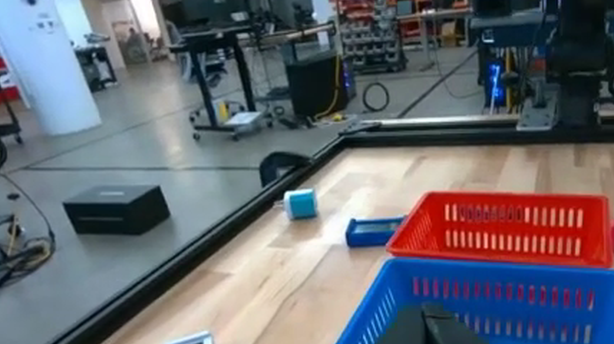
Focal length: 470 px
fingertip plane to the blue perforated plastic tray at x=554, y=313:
17.1 cm
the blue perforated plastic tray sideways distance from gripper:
10.3 cm right
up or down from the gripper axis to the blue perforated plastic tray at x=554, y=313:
down
